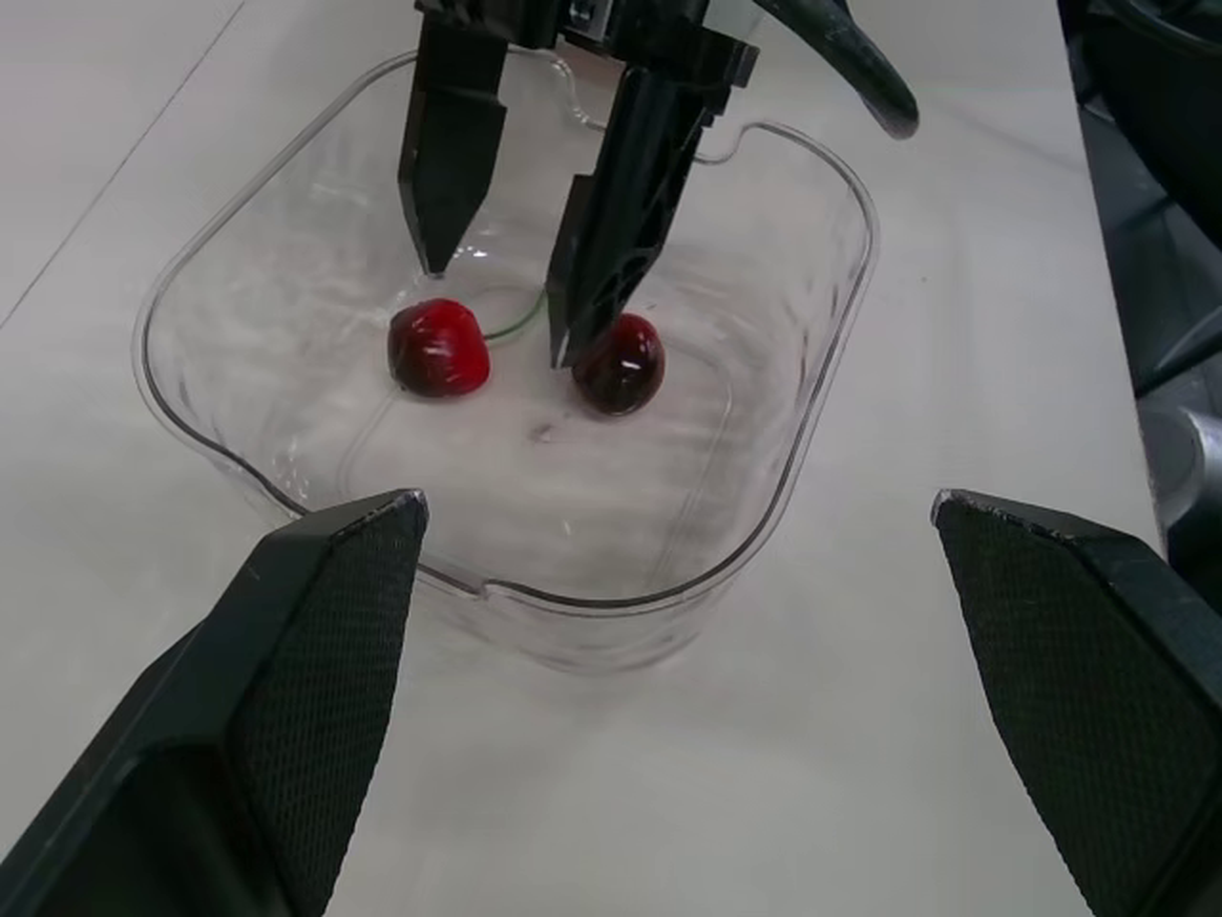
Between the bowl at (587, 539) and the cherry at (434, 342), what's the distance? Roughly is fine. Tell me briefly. Approximately 3 in.
